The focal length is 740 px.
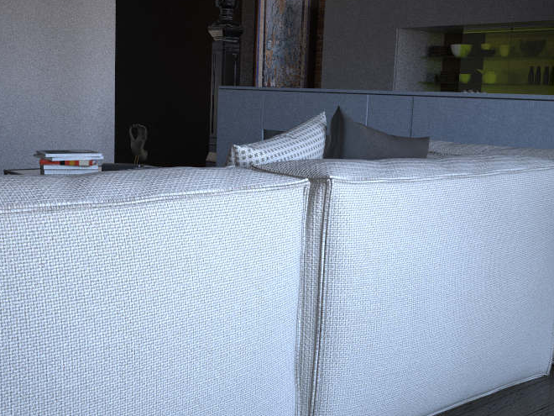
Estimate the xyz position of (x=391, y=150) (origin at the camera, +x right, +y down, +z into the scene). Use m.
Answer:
(0.32, -0.16, 2.13)

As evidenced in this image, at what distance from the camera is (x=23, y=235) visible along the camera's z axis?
112 centimetres

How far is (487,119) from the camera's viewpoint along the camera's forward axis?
3587 millimetres

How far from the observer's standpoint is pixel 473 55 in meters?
6.64

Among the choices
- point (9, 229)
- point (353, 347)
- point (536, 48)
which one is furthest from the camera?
point (536, 48)

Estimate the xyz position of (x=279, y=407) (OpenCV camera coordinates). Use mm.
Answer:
(6, 408, 1529)

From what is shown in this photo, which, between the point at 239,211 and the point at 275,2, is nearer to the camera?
the point at 239,211

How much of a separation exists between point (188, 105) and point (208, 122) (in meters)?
0.44

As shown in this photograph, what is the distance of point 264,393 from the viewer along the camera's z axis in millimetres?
1481

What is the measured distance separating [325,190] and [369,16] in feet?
19.1

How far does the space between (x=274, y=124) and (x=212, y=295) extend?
3.43m

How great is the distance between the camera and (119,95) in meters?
9.82

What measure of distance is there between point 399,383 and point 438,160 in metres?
0.61

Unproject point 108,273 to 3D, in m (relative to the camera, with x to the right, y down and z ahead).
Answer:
(-0.28, 0.11, 1.21)

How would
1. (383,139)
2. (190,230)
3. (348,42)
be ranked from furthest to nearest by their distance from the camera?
(348,42), (383,139), (190,230)

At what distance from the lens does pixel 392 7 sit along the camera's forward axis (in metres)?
6.85

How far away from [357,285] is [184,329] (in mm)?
469

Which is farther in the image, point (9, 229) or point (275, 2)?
point (275, 2)

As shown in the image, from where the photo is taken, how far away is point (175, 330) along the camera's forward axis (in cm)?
129

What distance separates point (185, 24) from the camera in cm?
859

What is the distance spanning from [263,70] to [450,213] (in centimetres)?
642

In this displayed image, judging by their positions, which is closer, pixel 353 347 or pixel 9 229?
pixel 9 229

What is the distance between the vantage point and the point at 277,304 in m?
1.48
